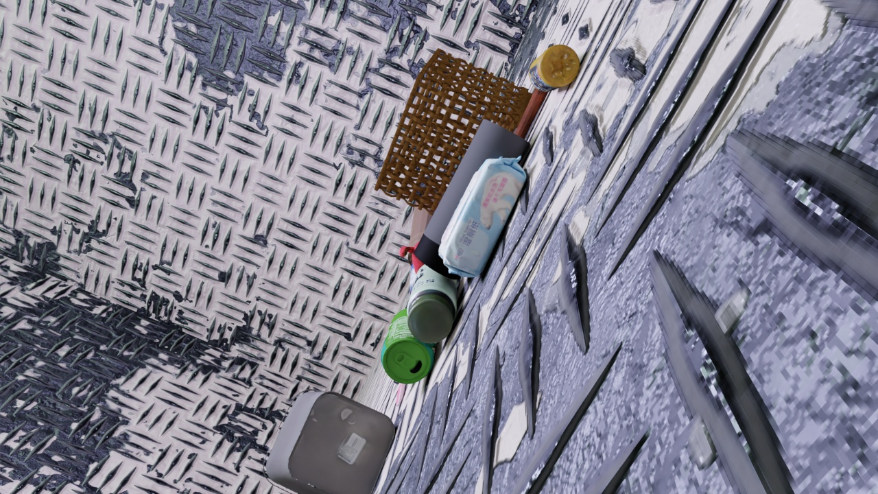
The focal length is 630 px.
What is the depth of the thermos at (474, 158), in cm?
98.9
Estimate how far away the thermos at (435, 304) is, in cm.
100.3
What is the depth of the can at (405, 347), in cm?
101.8
